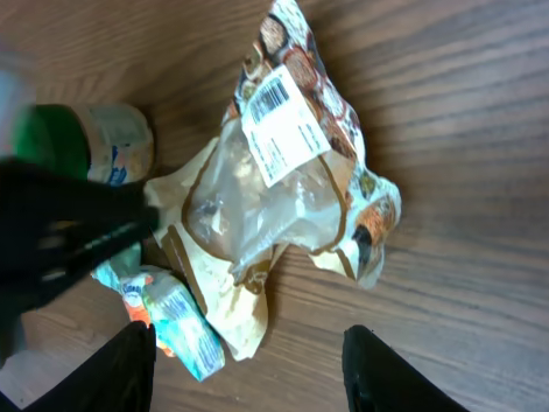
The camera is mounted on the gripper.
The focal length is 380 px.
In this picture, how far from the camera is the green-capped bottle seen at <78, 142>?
0.249m
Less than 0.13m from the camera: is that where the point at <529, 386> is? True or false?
false
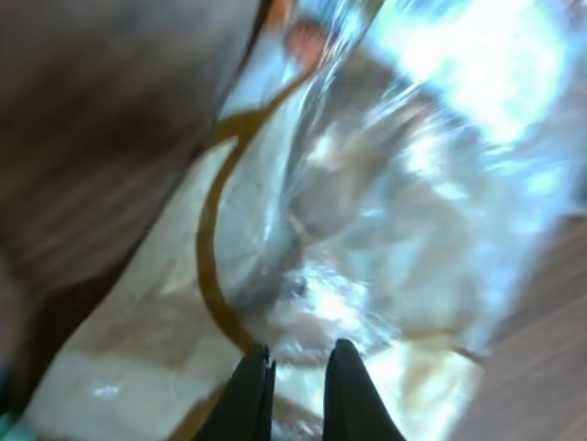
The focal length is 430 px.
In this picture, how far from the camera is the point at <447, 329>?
0.187m
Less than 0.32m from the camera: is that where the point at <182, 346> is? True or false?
true
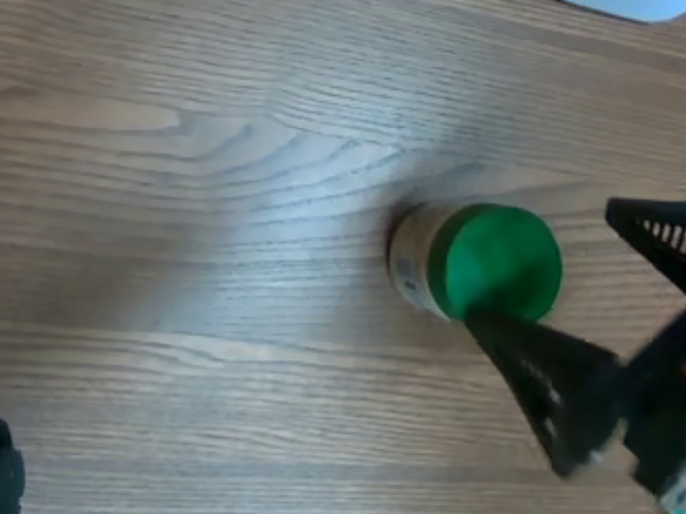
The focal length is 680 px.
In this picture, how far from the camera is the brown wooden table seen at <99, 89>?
0.361m
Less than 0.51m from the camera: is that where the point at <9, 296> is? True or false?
true
